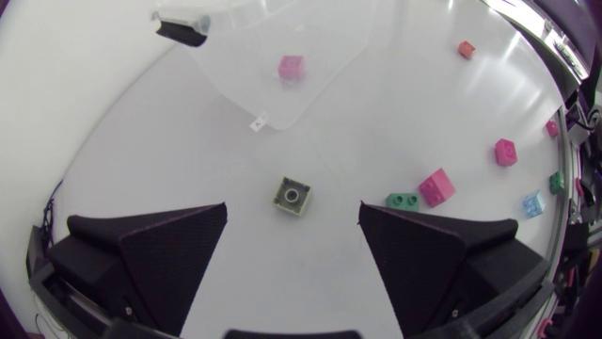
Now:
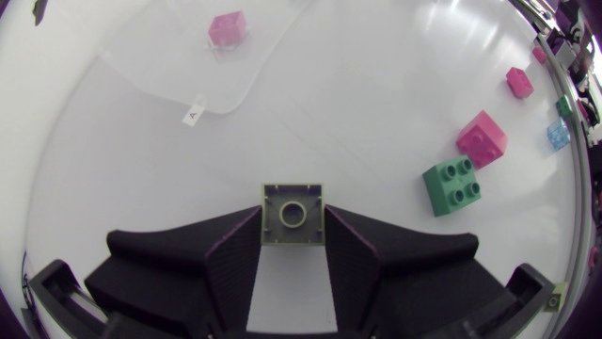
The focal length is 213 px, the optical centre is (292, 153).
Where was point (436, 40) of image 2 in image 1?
[441, 107]
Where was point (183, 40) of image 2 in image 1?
[258, 63]
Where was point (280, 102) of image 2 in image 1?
[314, 132]
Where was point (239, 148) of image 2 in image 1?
[282, 153]
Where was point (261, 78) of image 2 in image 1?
[306, 113]
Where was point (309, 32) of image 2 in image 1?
[347, 85]
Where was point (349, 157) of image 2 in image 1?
[343, 175]
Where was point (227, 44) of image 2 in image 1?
[289, 79]
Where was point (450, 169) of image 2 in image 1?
[398, 198]
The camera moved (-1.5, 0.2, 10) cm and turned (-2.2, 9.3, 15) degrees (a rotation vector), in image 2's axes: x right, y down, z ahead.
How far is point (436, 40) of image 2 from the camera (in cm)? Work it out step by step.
Same point in image 1: (441, 107)
Lens distortion: too large to triangulate
Depth ≈ 17.4 cm
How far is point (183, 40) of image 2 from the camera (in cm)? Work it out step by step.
Same point in image 1: (258, 63)
Lens distortion: too large to triangulate
Depth ≈ 21.4 cm
